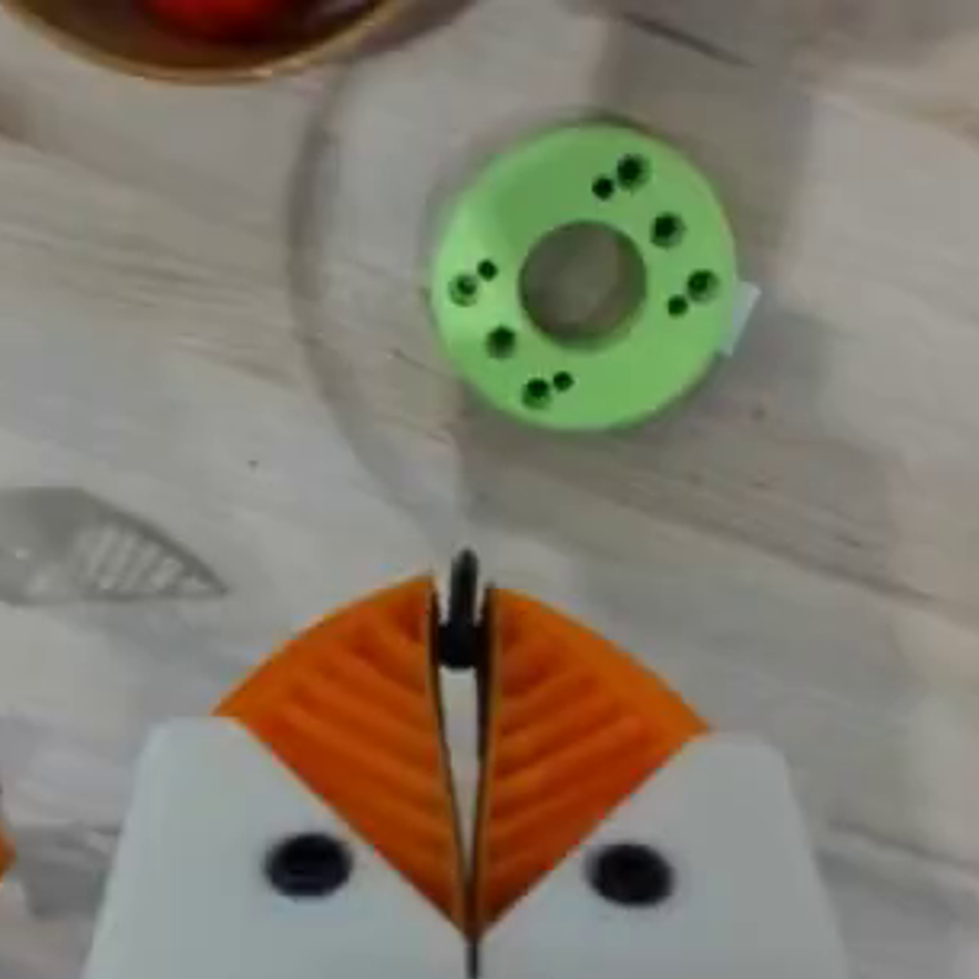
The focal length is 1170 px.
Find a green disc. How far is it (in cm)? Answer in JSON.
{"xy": [593, 174], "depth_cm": 32.8}
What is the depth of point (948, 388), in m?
0.365
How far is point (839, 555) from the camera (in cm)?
38.9
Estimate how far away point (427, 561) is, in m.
0.401
